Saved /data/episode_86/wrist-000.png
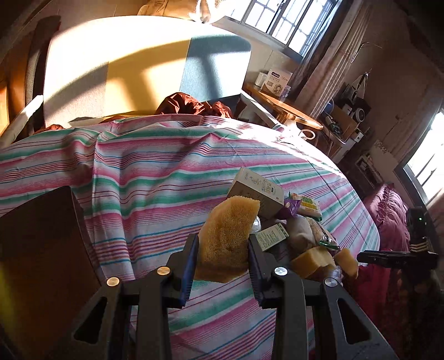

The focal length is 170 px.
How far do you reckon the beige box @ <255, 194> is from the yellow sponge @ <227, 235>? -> 0.19 meters.
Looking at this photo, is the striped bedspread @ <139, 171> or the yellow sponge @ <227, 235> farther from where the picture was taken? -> The striped bedspread.
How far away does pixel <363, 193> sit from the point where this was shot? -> 1.89 meters.
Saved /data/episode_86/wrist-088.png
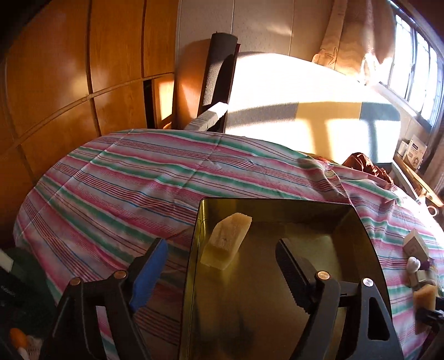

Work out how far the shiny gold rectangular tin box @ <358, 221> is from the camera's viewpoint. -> 0.22 meters.
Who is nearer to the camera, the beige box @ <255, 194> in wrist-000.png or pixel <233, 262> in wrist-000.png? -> Pixel <233, 262> in wrist-000.png.
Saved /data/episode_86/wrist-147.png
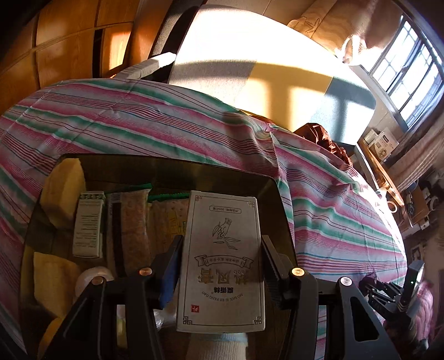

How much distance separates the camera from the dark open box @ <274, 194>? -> 0.20 meters.
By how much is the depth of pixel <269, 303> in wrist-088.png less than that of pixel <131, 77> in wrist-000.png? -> 0.39 meters.
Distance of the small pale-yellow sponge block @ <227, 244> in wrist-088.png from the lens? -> 0.18 meters.
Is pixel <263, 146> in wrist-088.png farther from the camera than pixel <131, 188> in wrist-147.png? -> Yes.
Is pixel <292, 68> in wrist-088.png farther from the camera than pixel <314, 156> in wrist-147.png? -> Yes.
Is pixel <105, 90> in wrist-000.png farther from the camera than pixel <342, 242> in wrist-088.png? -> Yes.
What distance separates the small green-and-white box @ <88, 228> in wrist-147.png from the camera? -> 0.13 meters.
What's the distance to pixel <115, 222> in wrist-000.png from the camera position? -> 0.20 meters.
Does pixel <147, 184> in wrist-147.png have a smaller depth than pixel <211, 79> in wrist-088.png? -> Yes.
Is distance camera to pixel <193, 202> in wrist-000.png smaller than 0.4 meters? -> Yes.
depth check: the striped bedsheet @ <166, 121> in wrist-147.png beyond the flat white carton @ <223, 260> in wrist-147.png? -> Yes.
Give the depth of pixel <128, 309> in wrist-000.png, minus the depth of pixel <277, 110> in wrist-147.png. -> -0.69 meters.
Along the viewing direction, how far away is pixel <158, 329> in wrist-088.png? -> 0.15 meters.
